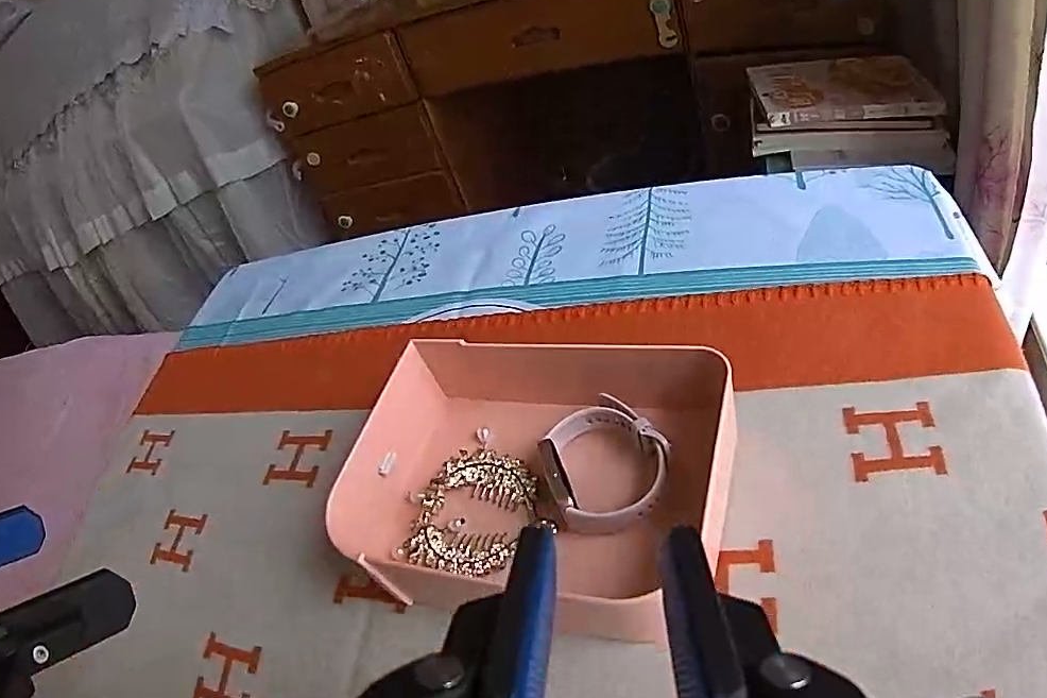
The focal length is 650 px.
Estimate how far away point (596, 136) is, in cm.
145.7
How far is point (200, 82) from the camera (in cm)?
106.1
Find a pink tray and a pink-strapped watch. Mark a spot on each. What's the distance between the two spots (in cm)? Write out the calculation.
Pink tray: at (442, 390), depth ≈ 37.5 cm
Pink-strapped watch: at (613, 414), depth ≈ 32.2 cm
Offset across the image ≈ 10.1 cm
Depth offset = 37.5 − 32.2 = 5.3 cm
Distance = √(offset across the image² + depth offset²) = √(10.1² + 5.3²) = 11.4 cm
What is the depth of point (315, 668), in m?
0.278
